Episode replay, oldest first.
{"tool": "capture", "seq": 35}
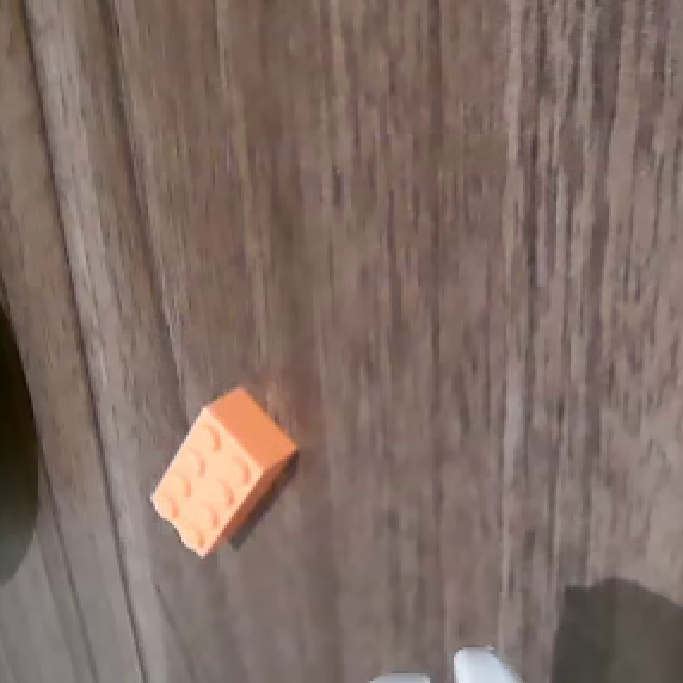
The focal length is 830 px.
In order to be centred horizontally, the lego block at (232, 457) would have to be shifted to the right.
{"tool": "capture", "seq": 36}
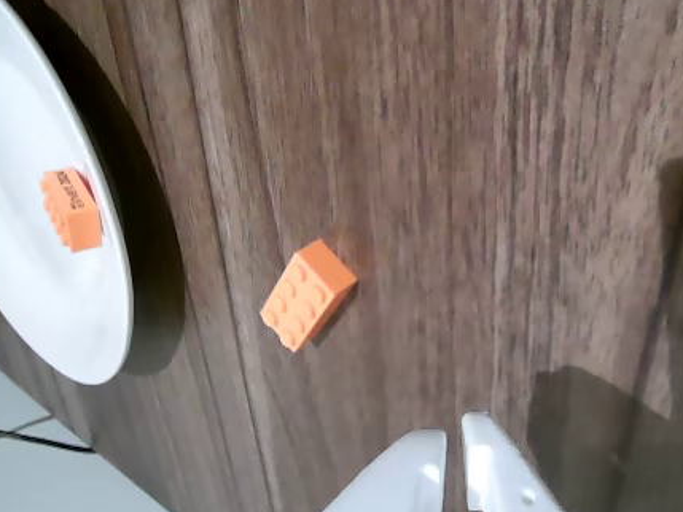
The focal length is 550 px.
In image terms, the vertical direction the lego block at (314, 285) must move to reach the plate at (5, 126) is up.
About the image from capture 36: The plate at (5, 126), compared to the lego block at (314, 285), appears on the left side in the image.
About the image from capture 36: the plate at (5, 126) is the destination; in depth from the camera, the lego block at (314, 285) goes farther
